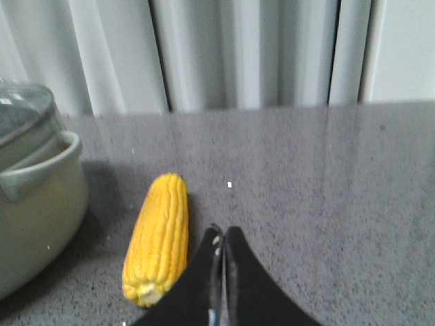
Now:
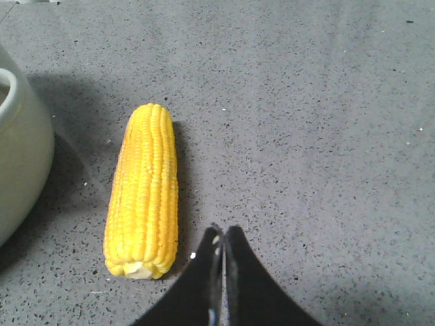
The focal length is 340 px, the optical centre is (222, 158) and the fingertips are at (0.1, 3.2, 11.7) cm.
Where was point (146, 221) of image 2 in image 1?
[161, 250]
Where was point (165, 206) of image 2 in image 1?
[177, 242]
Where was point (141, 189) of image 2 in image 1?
[159, 227]
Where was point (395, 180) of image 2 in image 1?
[377, 237]
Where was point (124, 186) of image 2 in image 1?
[144, 226]
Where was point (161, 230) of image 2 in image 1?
[172, 258]
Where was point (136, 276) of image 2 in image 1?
[148, 300]
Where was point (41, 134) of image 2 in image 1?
[79, 193]
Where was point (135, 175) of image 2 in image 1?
[154, 218]
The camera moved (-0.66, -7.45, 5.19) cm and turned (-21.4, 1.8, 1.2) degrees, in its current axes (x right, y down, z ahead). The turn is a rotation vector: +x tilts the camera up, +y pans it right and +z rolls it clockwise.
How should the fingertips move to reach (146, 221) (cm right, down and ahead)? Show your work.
Same point in image 1: (161, 250)
Lens distortion: small
Corrected for the turn = (161, 250) rotated by (21.4, -1.8, -1.2) degrees = (152, 122)
Disparity in y = 122 - 221 = -99 px
Pixels from centre = 122 - 158 = -36 px
Depth = (focal length * move down - pixels from centre * move ahead) / disparity = (340 * (-7.45) - (-36) * 5.19) / (-99) = (-2533 - (-186.84)) / (-99) = -2346.16 / (-99) = 23.7 cm
Right of the camera = (x - centre x) * depth / focal length = (146 - 222) * 23.7 / 340 = -5.3 cm
Down from the camera = (y - centre y) * depth / focal length = (221 - 158) * 23.7 / 340 = 4.4 cm
Offset = (right, down, depth) - fingertips = (-5.3, 4.4, 23.7) - (0.1, 3.2, 11.7) = (-5.4, 1.2, 12.0) cm
Would closing now pinch that exact spot? no
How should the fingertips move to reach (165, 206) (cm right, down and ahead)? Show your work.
Same point in image 1: (177, 242)
Lens distortion: small
Corrected for the turn = (177, 242) rotated by (21.4, -1.8, -1.2) degrees = (167, 114)
Disparity in y = 114 - 206 = -92 px
Pixels from centre = 114 - 158 = -44 px
Depth = (focal length * move down - pixels from centre * move ahead) / disparity = (340 * (-7.45) - (-44) * 5.19) / (-92) = (-2533 - (-228.36)) / (-92) = -2304.64 / (-92) = 25.1 cm
Right of the camera = (x - centre x) * depth / focal length = (165 - 222) * 25.1 / 340 = -4.2 cm
Down from the camera = (y - centre y) * depth / focal length = (206 - 158) * 25.1 / 340 = 3.5 cm
Offset = (right, down, depth) - fingertips = (-4.2, 3.5, 25.1) - (0.1, 3.2, 11.7) = (-4.3, 0.3, 13.4) cm
Would closing now pinch that exact spot? no
